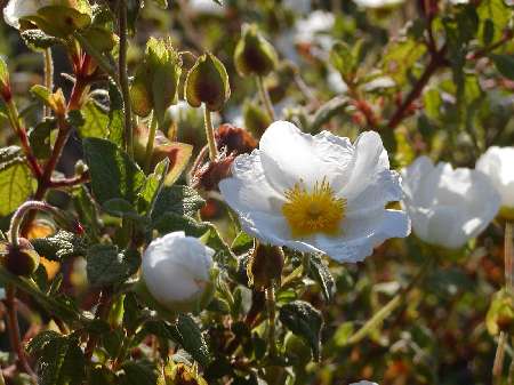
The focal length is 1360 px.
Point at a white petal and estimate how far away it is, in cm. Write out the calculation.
Location: (363, 235)
Edges: (321, 250), (408, 218)
Apparent size = √((408 − 321)² + (250 − 218)²) = 93 px
True size ≈ 2.0 cm
Depth = focal length × true size ÷ apparent size = 1360 × 2.0 ÷ 93 = 29.2 cm
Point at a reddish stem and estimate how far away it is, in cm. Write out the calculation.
Location: (418, 87)
Edges: (391, 127), (446, 48)
Apparent size = √((446 − 391)² + (127 − 48)²) = 96 px
True size ≈ 2.8 cm
Depth = focal length × true size ÷ apparent size = 1360 × 2.8 ÷ 96 = 39.7 cm
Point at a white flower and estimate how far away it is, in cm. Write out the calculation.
Location: (318, 192)
Edges: (222, 181), (407, 217)
Apparent size = √((407 − 222)² + (217 − 181)²) = 188 px
True size ≈ 4.2 cm
Depth = focal length × true size ÷ apparent size = 1360 × 4.2 ÷ 188 = 30.4 cm
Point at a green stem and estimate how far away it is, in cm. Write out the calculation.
Location: (391, 304)
Edges: (351, 344), (432, 258)
Apparent size = √((432 − 351)² + (344 − 258)²) = 118 px
True size ≈ 3.1 cm
Depth = focal length × true size ÷ apparent size = 1360 × 3.1 ÷ 118 = 35.7 cm
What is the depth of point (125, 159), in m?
0.272
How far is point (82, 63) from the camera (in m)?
0.312
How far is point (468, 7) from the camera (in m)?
0.375
